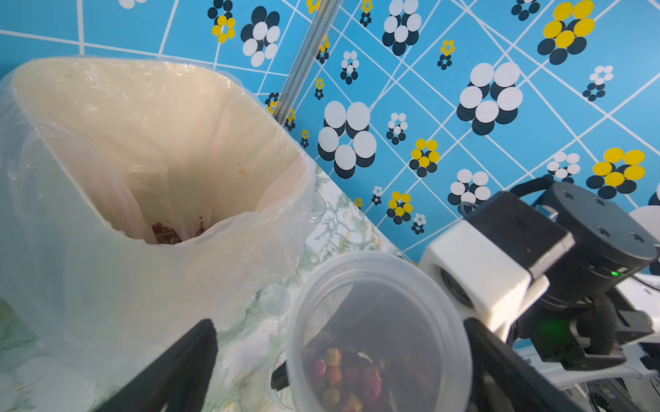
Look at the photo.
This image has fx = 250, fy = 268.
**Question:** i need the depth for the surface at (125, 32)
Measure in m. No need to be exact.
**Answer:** 0.40 m

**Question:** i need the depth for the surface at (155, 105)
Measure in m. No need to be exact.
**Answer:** 0.29 m

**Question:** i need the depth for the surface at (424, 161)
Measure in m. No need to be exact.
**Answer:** 0.70 m

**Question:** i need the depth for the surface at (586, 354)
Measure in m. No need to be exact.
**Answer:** 0.17 m

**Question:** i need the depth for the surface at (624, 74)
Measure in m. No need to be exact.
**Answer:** 0.45 m

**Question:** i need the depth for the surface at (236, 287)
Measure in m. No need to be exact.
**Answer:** 0.22 m

